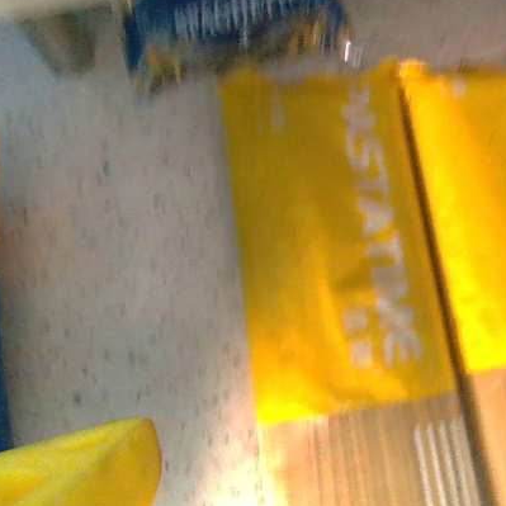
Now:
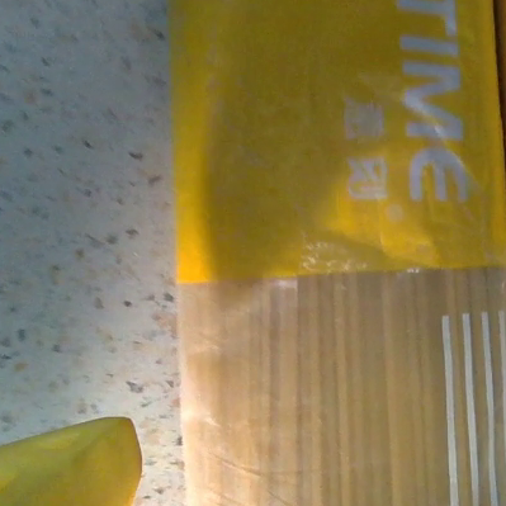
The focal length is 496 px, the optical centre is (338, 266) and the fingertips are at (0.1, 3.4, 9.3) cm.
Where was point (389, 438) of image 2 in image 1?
out of view
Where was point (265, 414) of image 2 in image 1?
[317, 498]
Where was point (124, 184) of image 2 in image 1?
[219, 366]
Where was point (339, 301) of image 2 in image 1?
[352, 426]
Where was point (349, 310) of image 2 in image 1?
[359, 431]
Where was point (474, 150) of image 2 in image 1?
[422, 326]
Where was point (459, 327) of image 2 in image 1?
[426, 434]
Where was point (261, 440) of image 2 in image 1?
out of view
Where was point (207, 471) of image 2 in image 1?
out of view
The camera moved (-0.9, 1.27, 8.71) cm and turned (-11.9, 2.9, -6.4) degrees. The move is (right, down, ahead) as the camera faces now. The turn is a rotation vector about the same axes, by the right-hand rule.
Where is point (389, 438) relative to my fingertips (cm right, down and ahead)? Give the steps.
In image 1: out of view, so can't triangulate
Depth ≈ 10.8 cm
Right of the camera = (x - centre x) * depth / focal length = (389 - 338) * 10.8 / 496 = 1.1 cm
Down from the camera = (y - centre y) * depth / focal length = (438 - 266) * 10.8 / 496 = 3.7 cm
Offset = (right, down, depth) - fingertips = (1.1, 3.7, 10.8) - (0.1, 3.4, 9.3) = (1.0, 0.3, 1.5) cm
Would closing now pinch that exact spot? maybe
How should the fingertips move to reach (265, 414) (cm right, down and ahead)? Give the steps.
In image 1: (317, 498)
Lens distortion: small
Corrected for the turn = (317, 498) rotated by (11.9, -2.9, 6.4) degrees = (275, 378)
Parallax in y = 378 - 414 = -36 px
Pixels from centre = 378 - 266 = 112 px
Depth = (focal length * move down - pixels from centre * move ahead) / parallax = (496 * 1.27 - 112 * 8.71) / (-36) = (629.92 - 975.52) / (-36) = -345.6 / (-36) = 9.6 cm
Right of the camera = (x - centre x) * depth / focal length = (265 - 338) * 9.6 / 496 = -1.4 cm
Down from the camera = (y - centre y) * depth / focal length = (414 - 266) * 9.6 / 496 = 2.9 cm
Offset = (right, down, depth) - fingertips = (-1.4, 2.9, 9.6) - (0.1, 3.4, 9.3) = (-1.5, -0.5, 0.3) cm
Would closing now pinch that exact spot? yes
